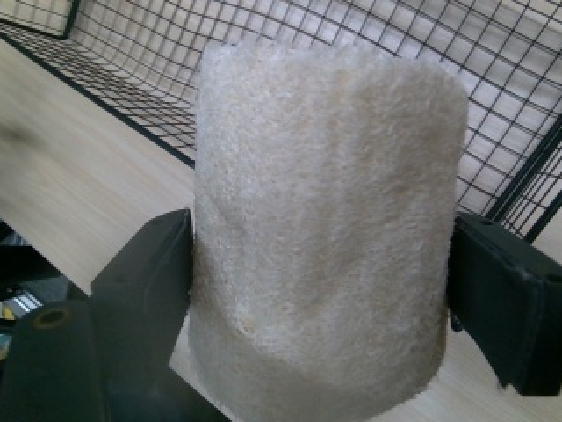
Along the camera's viewing axis, the point at (136, 366) is 6.9 centimeters out.
Relative to the camera, the point at (436, 138) sits at a depth of 7.0 centimeters.
The point at (241, 67) appears at a camera distance of 6.7 centimeters.
